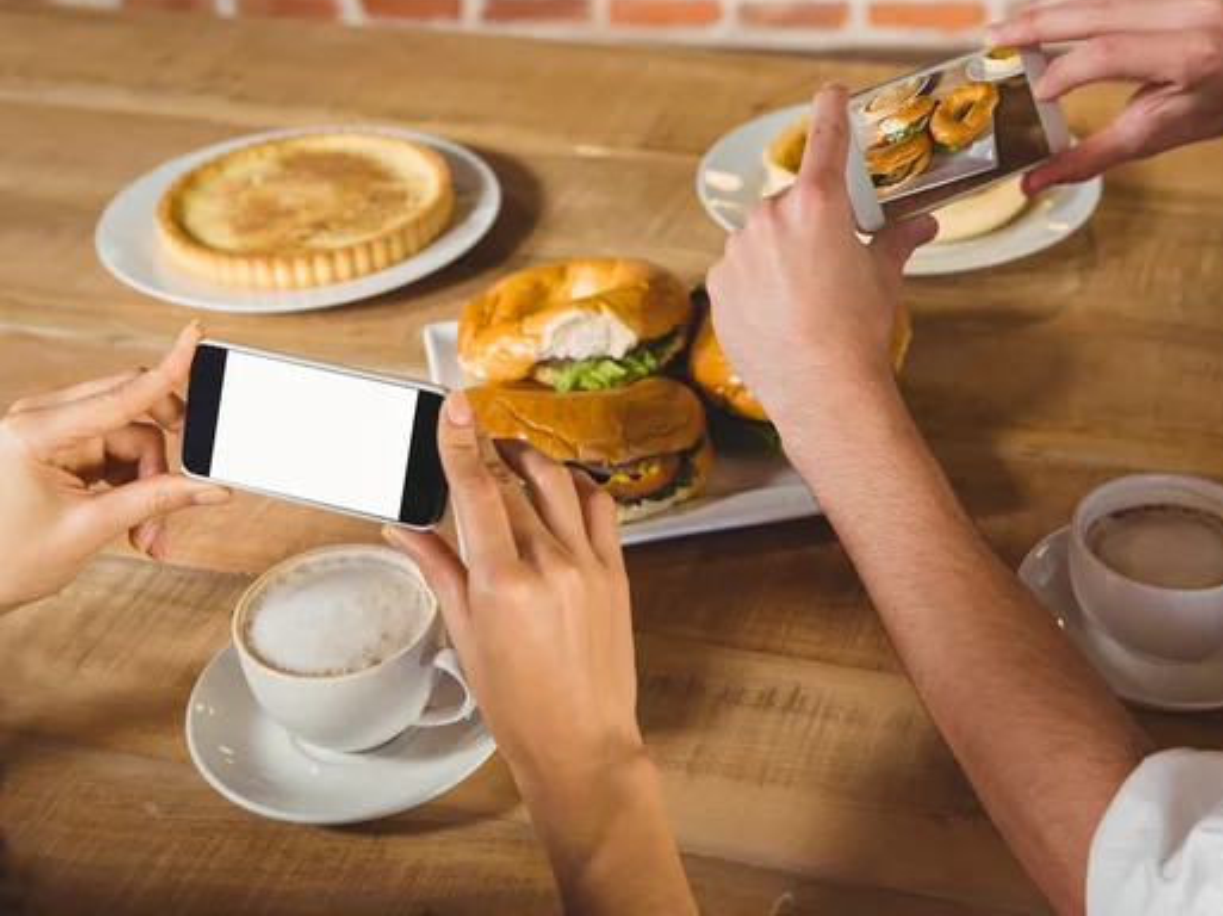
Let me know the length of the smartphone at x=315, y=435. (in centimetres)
12.1
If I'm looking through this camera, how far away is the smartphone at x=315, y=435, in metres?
1.082
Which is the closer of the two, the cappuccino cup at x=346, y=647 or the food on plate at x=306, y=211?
cappuccino cup
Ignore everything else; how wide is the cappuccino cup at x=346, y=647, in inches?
3.9
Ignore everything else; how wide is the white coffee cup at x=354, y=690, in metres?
0.099
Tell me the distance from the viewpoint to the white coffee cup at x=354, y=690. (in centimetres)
108.9
